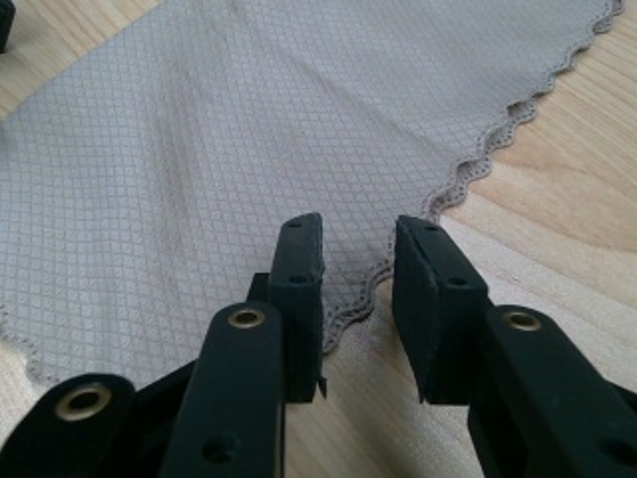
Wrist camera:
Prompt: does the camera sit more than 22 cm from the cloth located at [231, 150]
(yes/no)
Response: No.

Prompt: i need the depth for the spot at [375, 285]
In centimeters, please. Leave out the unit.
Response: 10

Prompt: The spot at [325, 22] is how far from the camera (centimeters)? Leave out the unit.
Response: 16

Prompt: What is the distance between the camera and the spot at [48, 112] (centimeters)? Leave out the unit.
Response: 14

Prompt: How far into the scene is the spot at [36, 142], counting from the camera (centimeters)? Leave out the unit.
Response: 14

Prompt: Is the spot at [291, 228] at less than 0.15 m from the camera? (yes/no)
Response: Yes.

